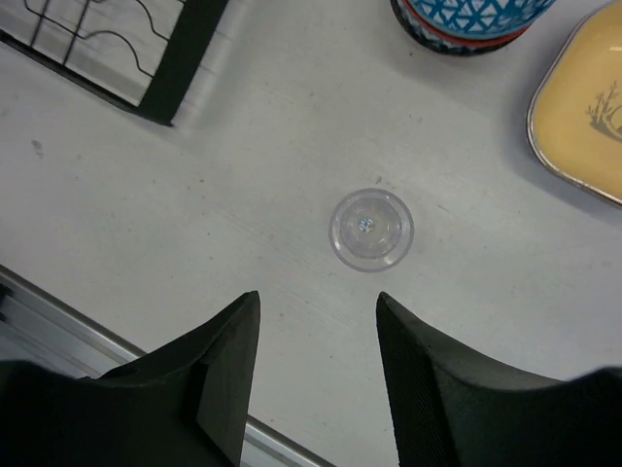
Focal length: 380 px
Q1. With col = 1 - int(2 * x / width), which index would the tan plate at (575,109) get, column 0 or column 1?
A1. column 0

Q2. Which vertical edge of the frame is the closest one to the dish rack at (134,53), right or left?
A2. left

